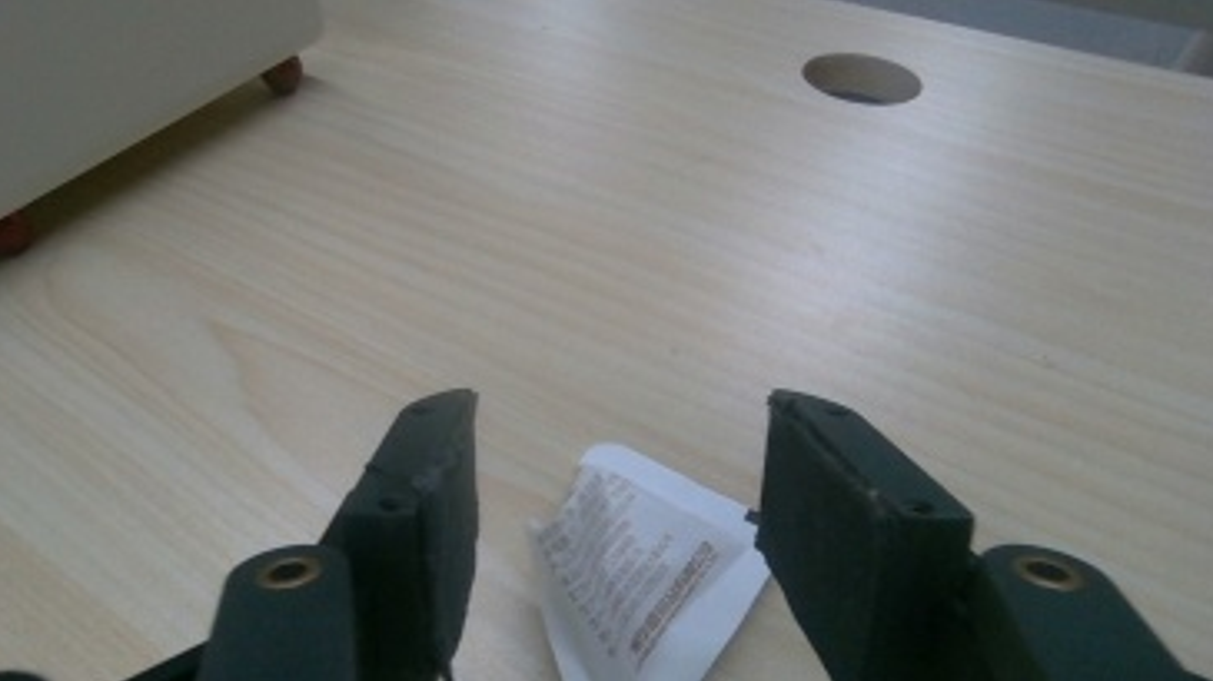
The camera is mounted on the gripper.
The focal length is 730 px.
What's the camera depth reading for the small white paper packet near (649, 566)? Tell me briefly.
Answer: Approximately 5.7 inches.
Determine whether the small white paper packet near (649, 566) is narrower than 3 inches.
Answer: yes
